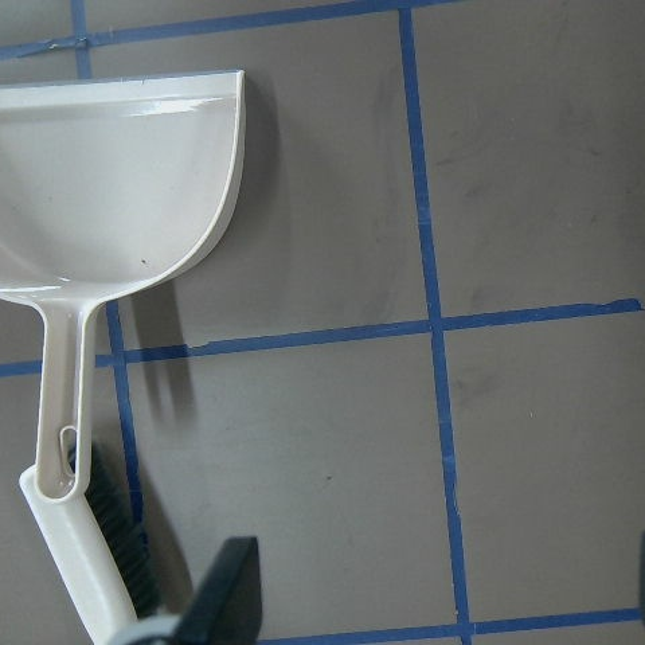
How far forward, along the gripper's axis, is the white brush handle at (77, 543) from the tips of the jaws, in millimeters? Along the gripper's pointing direction, the white brush handle at (77, 543) lies ahead of the fingertips by 261 mm.
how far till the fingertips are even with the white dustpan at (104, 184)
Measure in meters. Ignoring sideways offset, the white dustpan at (104, 184) is ahead of the fingertips along the approach axis by 0.317 m.
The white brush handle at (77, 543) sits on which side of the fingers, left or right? Horizontally, the white brush handle at (77, 543) is offset from the gripper to the left.
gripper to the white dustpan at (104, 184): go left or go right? Relative to the gripper, the white dustpan at (104, 184) is on the left.
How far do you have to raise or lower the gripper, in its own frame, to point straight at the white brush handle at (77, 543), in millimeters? The TCP, moving up or down in gripper coordinates to center on the white brush handle at (77, 543), needs to go 120 mm down.
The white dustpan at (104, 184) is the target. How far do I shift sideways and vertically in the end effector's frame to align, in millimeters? To center the white dustpan at (104, 184) on the tool axis, the gripper moves 234 mm left and 132 mm up.
